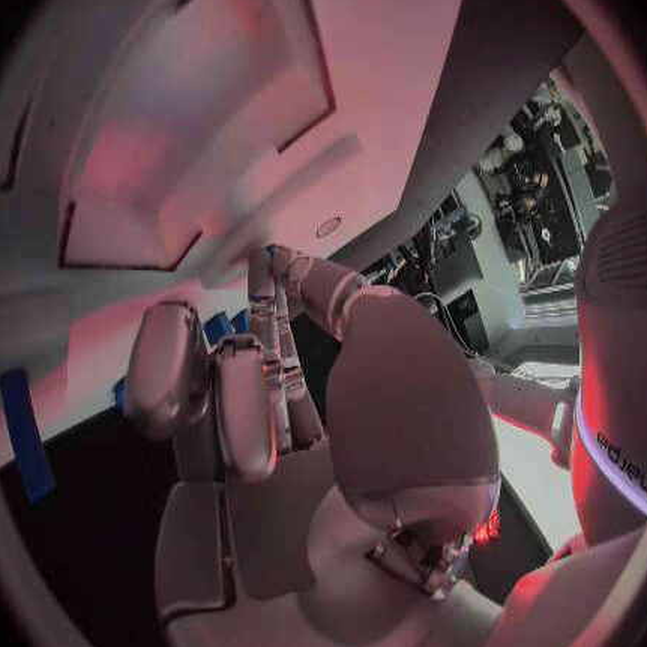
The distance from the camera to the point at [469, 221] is 123.3 centimetres.
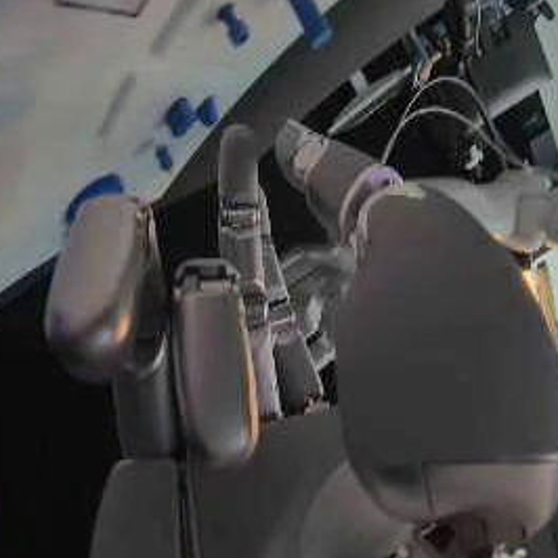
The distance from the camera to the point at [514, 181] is 35.6 centimetres.
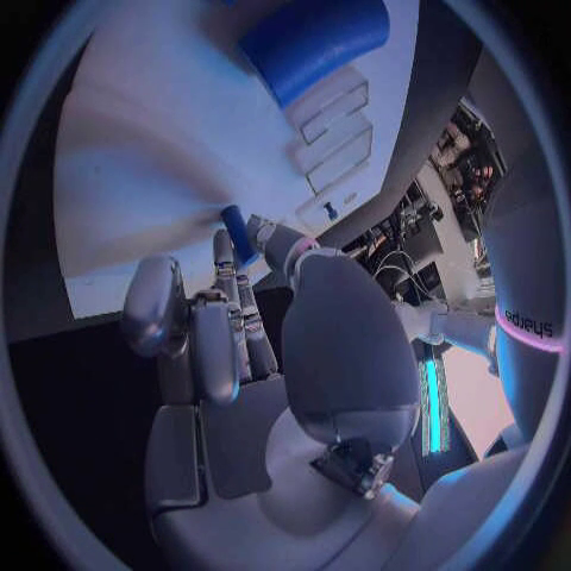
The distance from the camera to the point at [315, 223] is 26.7 centimetres.
